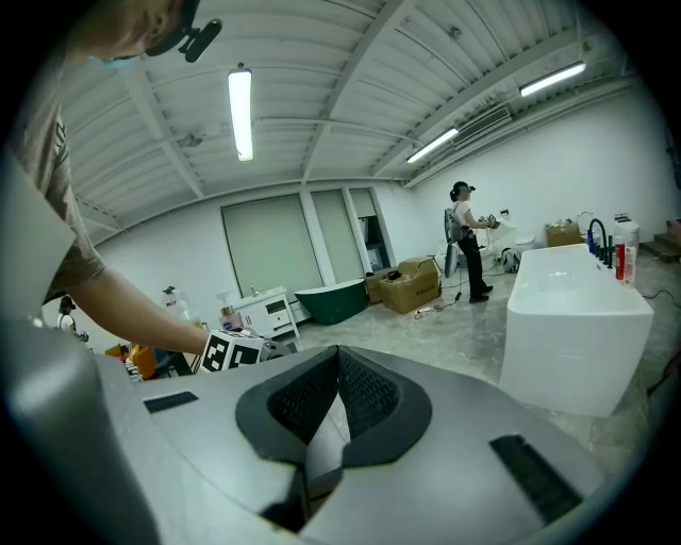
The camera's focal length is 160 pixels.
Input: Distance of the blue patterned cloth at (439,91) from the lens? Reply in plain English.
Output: I'd need a view that shows the blue patterned cloth, and this one doesn't.
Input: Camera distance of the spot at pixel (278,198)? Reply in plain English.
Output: Around 9.8 ft.
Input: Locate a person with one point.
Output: (465,240)
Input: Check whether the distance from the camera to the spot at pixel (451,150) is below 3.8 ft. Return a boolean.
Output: false
